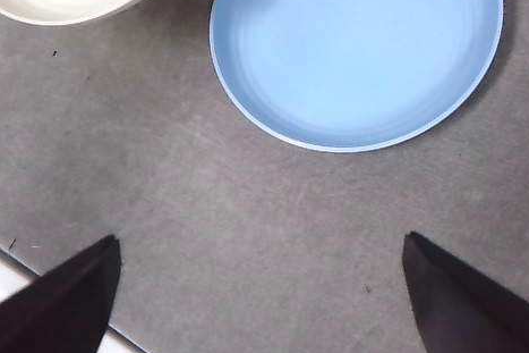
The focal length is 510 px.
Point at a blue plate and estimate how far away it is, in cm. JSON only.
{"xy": [357, 16], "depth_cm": 37.7}
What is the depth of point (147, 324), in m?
0.35
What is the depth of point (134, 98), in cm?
40.5
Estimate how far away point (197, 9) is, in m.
0.41
